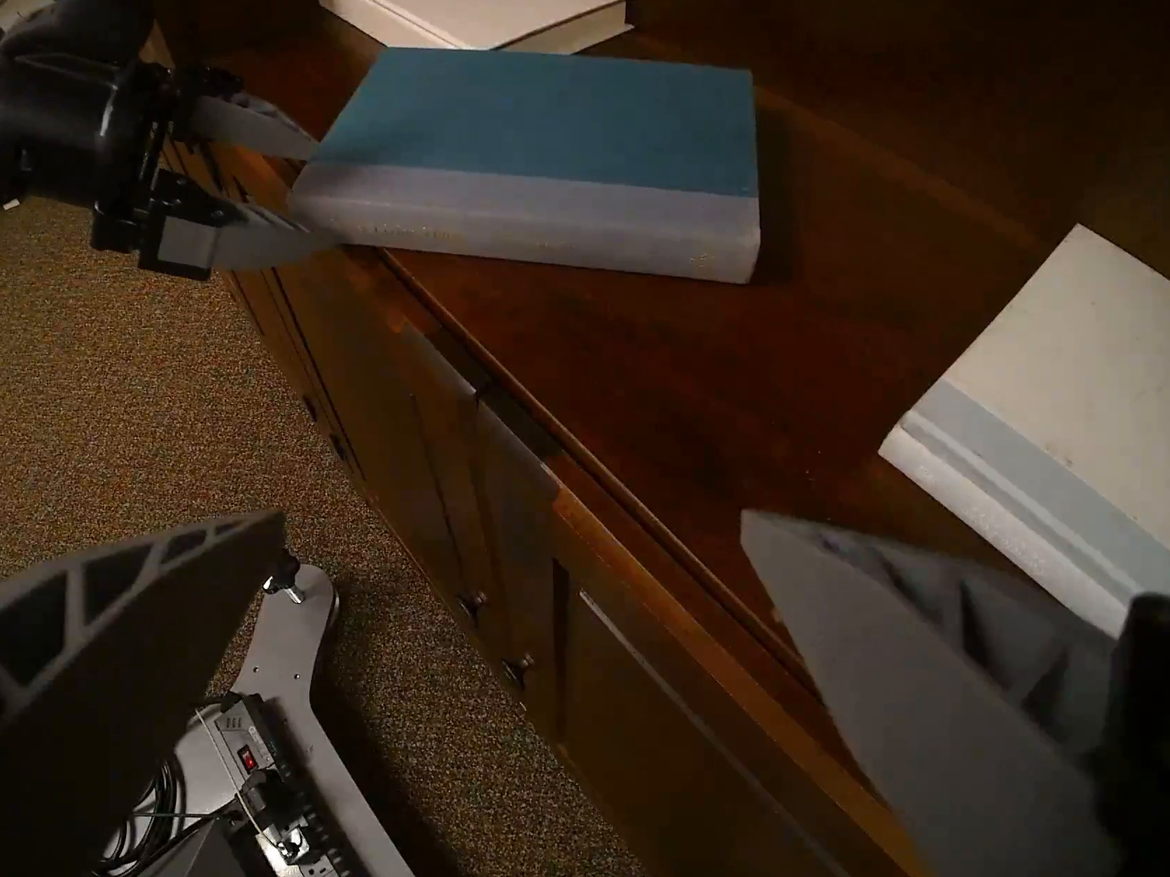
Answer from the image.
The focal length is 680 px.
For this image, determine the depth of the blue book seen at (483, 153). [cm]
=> The depth is 36.3cm.
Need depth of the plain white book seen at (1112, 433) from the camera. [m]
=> Somewhere near 0.240m.
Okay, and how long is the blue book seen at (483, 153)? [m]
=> Looks like 0.238m.
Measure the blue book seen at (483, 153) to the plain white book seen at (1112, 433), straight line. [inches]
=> roughly 12.5in
